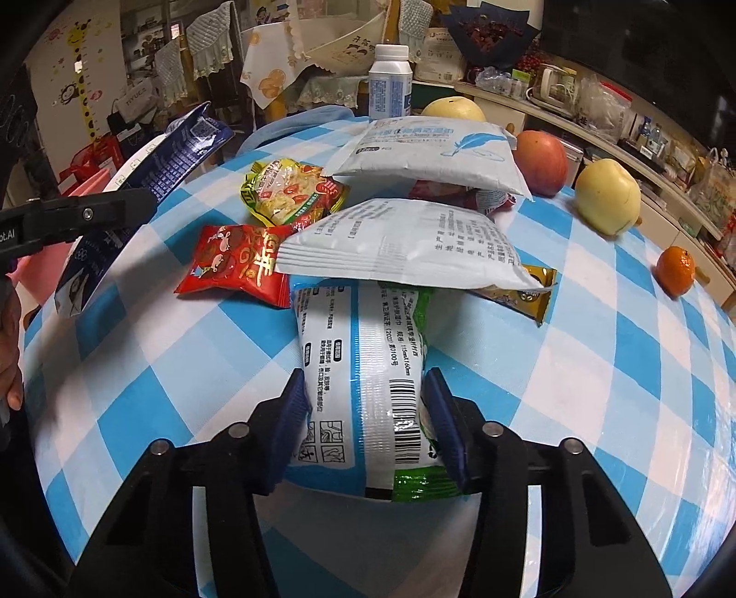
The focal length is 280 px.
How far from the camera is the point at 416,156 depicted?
0.165m

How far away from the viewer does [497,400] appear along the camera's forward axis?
0.391 feet

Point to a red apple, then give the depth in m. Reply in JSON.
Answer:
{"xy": [541, 161], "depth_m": 0.218}

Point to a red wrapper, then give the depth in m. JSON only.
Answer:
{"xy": [235, 265], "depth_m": 0.144}

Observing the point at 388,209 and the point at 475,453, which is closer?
the point at 475,453

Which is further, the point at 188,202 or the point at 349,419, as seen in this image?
the point at 188,202

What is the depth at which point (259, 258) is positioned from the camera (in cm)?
14.7

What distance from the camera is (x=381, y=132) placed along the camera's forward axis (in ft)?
0.631

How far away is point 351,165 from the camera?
0.583ft

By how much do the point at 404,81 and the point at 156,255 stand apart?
311 mm

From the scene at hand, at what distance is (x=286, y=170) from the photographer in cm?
18.4

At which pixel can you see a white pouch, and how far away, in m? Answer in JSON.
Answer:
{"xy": [405, 244], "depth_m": 0.096}

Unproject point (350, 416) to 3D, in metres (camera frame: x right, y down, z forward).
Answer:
(-0.007, 0.039, 0.094)

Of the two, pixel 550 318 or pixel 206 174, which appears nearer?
pixel 550 318

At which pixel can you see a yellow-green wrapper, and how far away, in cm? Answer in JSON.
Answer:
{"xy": [288, 193], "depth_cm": 18.1}

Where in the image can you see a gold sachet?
(529,290)

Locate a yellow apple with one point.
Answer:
(607,196)

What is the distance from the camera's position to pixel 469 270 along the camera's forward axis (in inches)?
3.46

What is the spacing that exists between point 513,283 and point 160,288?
210 mm

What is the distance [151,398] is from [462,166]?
223 millimetres

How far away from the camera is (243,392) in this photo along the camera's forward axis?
12.0cm

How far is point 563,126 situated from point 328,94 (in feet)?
3.576

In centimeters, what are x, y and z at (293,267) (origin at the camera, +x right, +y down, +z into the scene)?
(-2.7, -1.3, 9.8)
